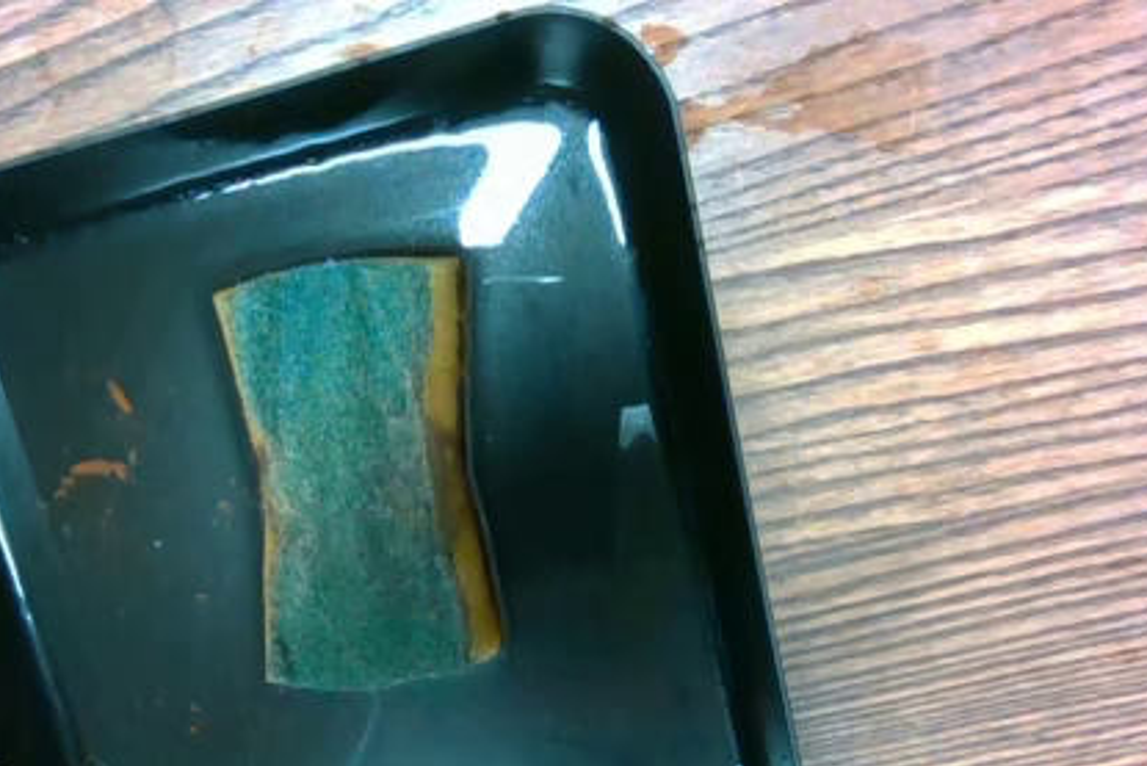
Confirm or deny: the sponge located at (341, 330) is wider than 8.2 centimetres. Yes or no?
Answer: No
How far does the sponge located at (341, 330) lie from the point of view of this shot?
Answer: Approx. 19.0 centimetres
